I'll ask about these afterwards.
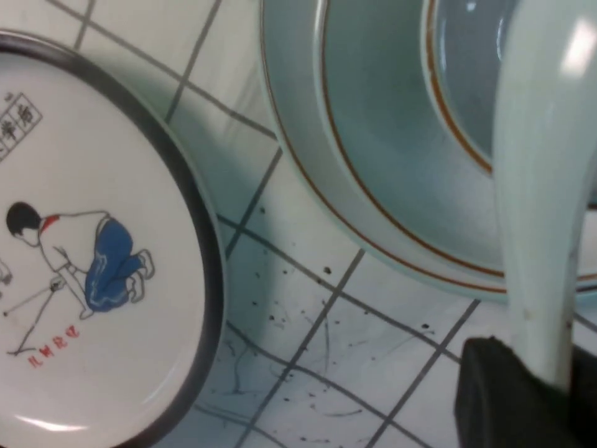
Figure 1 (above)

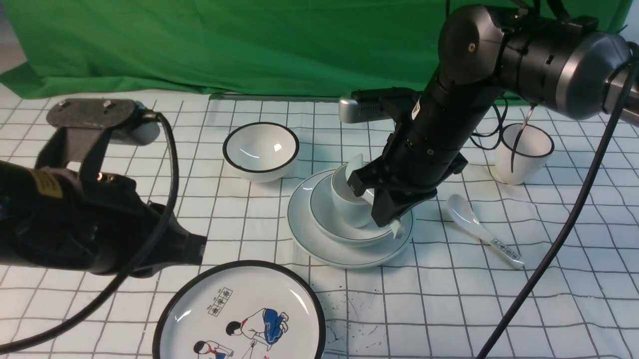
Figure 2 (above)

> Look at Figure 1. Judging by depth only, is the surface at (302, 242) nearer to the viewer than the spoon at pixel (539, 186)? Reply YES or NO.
NO
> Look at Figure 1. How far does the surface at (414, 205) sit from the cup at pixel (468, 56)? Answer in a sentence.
The straight-line distance between the cup at pixel (468, 56) and the surface at (414, 205) is 2.0 inches.
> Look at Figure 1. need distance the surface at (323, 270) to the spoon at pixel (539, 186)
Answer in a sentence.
The actual distance between the surface at (323, 270) and the spoon at pixel (539, 186) is close to 5.6 inches.
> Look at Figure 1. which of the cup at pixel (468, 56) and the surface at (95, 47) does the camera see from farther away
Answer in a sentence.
Of the cup at pixel (468, 56) and the surface at (95, 47), the more distant from the viewpoint is the surface at (95, 47).
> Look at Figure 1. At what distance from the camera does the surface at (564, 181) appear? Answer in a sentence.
The camera is separated from the surface at (564, 181) by 3.4 inches.
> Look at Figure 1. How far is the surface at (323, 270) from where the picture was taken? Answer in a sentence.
The range from the camera to the surface at (323, 270) is 8.9 inches.
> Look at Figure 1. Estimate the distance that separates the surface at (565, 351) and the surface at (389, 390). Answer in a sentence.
The real-world distance between the surface at (565, 351) and the surface at (389, 390) is approximately 5.9 inches.
